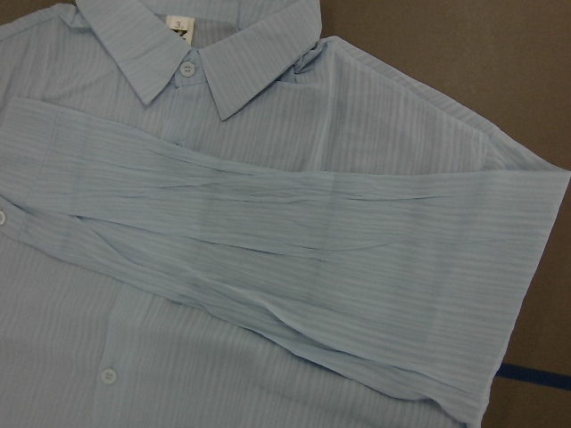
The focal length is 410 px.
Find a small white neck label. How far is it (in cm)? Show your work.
Pixel: (177, 24)
Opposite edges: (171, 29), (193, 31)
Size in pixels = √((193 − 171)² + (31 − 29)²) = 22 px
Physical size ≈ 1.9 cm
Distance = focal length × physical size / size in pixels = 410 × 1.9 / 22 = 35.4 cm
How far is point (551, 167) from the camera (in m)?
0.304
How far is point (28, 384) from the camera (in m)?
0.325
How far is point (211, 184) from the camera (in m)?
0.330
